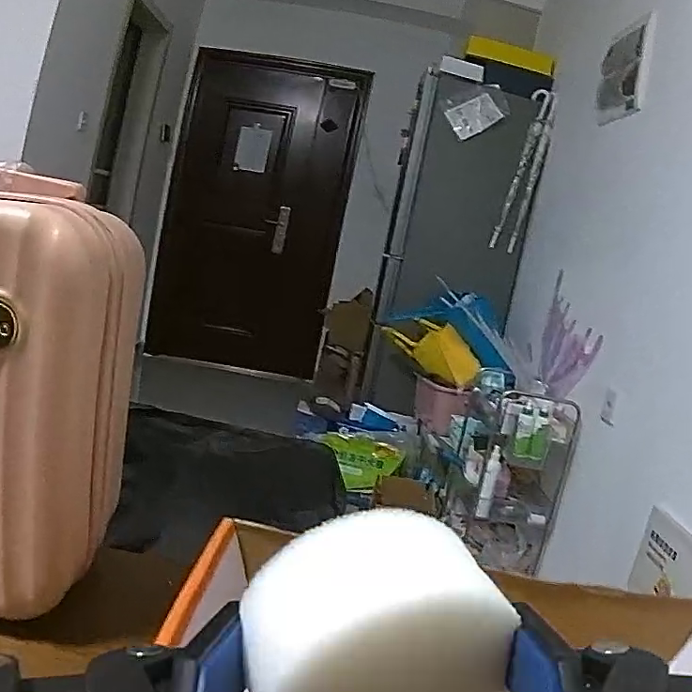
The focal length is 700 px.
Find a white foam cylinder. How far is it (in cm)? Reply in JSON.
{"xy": [376, 631], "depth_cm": 12.0}
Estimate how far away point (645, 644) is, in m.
0.439
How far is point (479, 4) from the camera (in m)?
3.227
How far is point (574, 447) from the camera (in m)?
2.003
